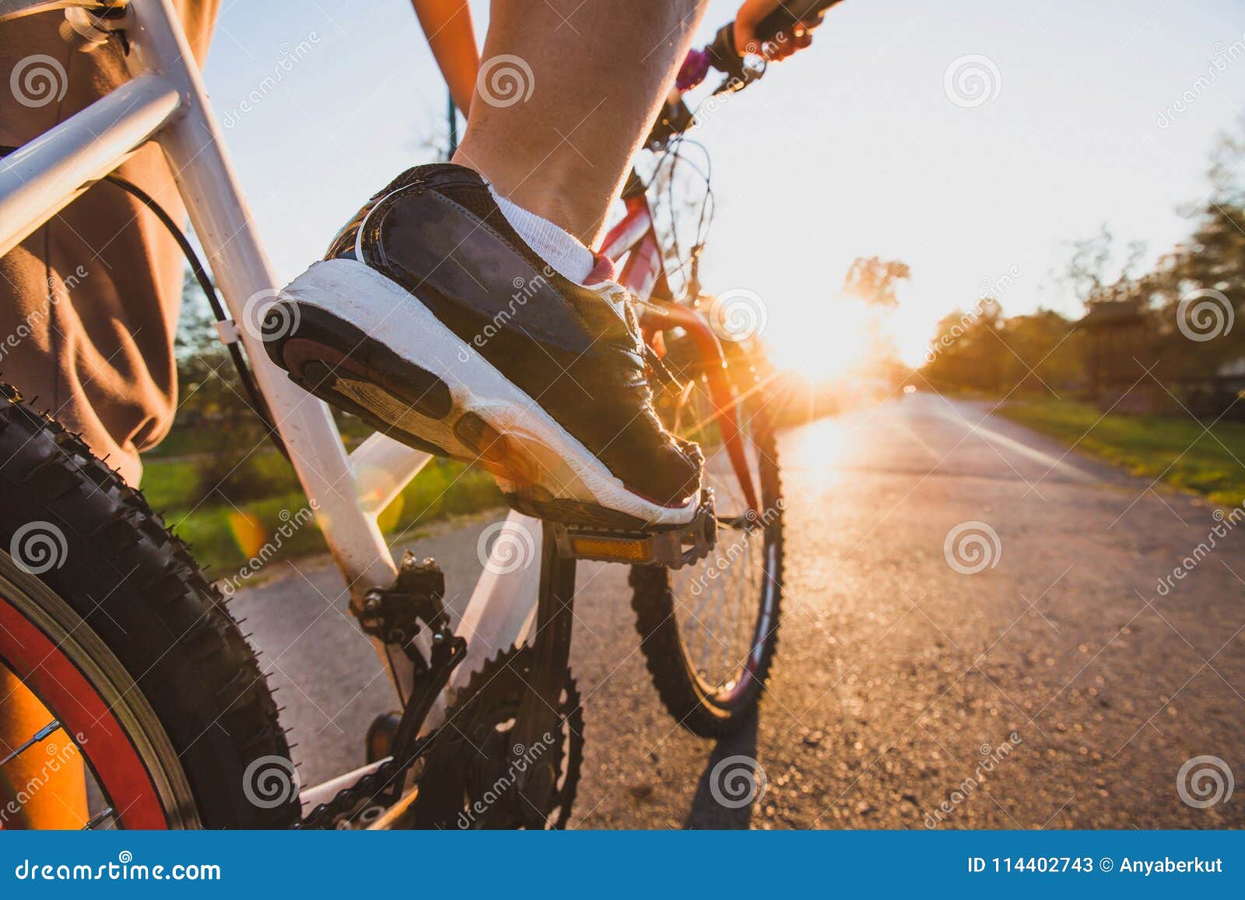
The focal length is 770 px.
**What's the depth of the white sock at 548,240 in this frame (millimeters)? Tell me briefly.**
Around 456 mm.

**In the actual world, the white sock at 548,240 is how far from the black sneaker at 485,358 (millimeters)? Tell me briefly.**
About 80 mm, straight-line.

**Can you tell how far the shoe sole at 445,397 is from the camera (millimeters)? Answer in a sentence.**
I'd estimate 414 mm.

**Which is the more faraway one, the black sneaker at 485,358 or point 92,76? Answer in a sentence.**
I'd go with point 92,76.

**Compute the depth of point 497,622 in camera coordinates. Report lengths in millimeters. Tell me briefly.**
Approximately 647 mm.

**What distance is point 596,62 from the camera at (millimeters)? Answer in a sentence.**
I'd estimate 464 mm.

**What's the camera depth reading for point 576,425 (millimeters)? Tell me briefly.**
469 mm or so.

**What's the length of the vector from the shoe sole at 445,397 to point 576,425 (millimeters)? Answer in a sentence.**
I'd say 88 mm.

